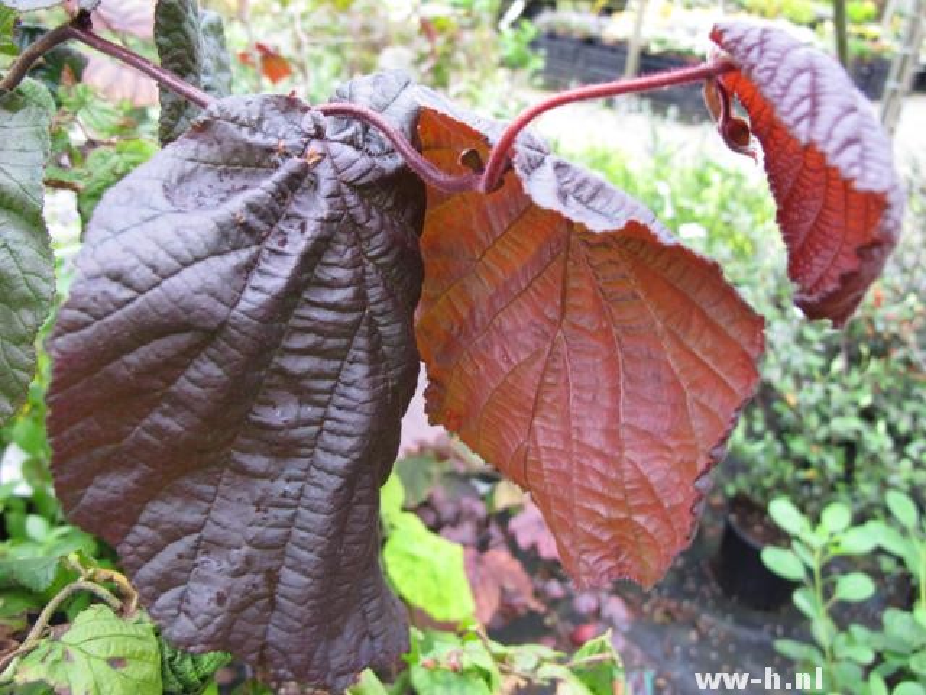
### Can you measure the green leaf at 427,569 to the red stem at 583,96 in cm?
28.9 centimetres

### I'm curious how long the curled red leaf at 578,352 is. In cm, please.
10.3 centimetres

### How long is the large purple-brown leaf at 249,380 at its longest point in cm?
10.8 centimetres

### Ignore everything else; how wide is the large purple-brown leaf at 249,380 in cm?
7.0 centimetres

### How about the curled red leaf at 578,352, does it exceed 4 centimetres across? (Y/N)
Y

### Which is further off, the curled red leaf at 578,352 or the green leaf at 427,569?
The green leaf

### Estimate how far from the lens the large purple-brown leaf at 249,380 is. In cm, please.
24.5 centimetres

